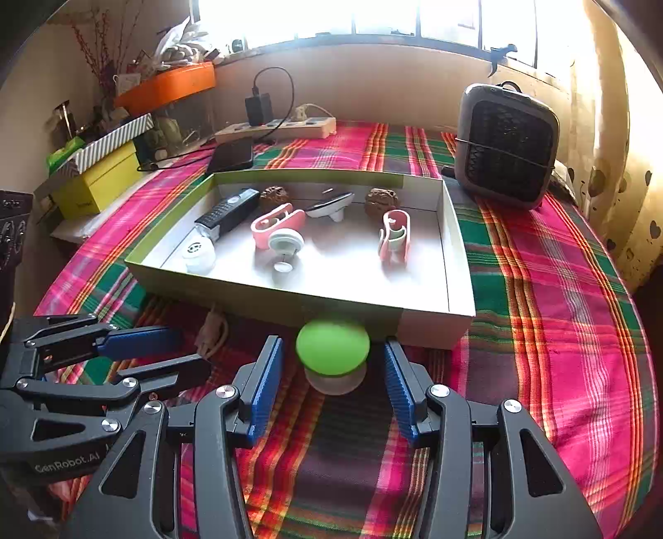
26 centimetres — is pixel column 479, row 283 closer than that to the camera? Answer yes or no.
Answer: Yes.
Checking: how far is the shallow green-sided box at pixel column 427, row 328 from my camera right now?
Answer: 12.3 centimetres.
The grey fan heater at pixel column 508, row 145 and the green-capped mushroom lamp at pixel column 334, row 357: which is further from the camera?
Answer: The grey fan heater.
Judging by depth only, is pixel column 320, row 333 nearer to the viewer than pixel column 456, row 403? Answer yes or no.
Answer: No.
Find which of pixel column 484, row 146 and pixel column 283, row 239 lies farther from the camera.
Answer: Pixel column 484, row 146.
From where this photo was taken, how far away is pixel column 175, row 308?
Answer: 16.9 centimetres.
